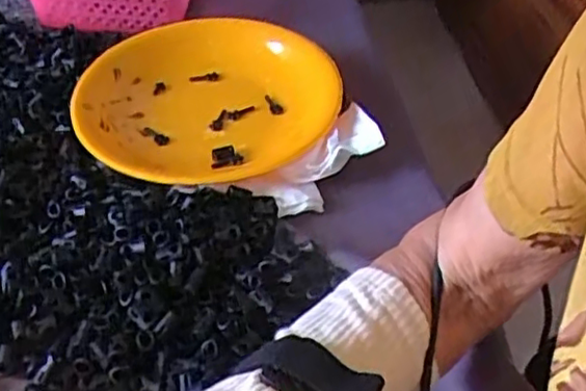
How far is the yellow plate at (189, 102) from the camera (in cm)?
64.6
